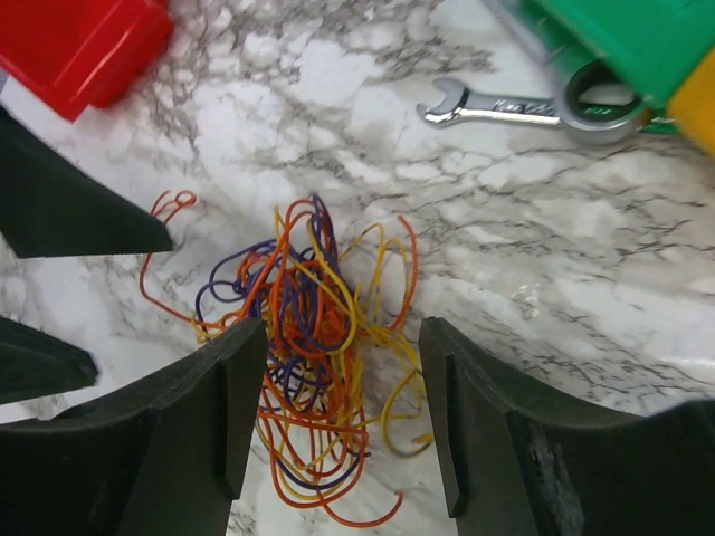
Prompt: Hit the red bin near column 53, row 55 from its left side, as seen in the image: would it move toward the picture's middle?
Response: yes

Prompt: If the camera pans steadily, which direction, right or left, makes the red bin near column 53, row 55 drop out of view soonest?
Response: right

